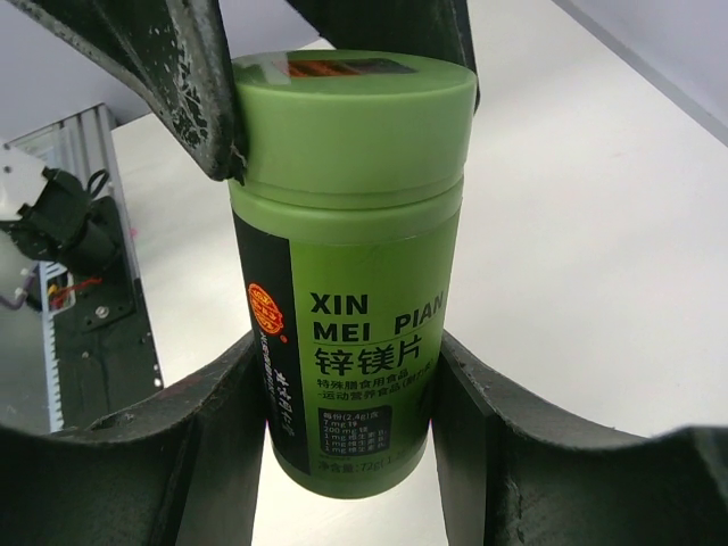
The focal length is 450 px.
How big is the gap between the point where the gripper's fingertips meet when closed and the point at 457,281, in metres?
0.360

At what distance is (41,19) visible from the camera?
0.086 m

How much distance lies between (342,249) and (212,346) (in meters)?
0.462

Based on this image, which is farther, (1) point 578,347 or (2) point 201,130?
(1) point 578,347

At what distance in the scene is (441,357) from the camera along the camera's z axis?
11.8cm

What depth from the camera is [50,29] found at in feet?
0.282

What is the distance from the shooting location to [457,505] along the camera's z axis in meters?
0.105

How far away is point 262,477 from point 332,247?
41.5cm

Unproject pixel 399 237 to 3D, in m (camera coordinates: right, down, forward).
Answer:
(0.007, -0.007, 0.082)

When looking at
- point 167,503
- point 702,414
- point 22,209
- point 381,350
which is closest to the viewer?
point 167,503

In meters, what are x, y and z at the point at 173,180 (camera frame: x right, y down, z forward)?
(-0.270, -0.137, 0.628)

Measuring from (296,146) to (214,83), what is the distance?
15 mm

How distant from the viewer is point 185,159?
0.643 metres

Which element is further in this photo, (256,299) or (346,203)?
(256,299)

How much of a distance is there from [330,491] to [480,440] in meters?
0.052

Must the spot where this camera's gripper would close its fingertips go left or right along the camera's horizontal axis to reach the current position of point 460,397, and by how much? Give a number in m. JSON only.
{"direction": "right", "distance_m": 0.025}

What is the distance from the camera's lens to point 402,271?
8.6cm

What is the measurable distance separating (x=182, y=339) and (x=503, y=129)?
1.564 feet

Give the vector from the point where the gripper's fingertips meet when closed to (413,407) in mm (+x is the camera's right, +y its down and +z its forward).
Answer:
(16, 13, -37)

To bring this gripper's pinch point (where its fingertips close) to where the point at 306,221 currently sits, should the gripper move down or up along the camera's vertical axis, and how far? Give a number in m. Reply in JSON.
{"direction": "up", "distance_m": 0.030}

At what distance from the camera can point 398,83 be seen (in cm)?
7.4

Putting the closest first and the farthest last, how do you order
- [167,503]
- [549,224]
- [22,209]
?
[167,503], [22,209], [549,224]

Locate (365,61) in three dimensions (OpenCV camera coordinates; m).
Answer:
(0.000, -0.045, 0.093)

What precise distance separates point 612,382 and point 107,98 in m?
0.828

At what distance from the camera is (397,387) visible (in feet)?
0.339

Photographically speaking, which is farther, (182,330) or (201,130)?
(182,330)

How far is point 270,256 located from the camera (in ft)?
0.278
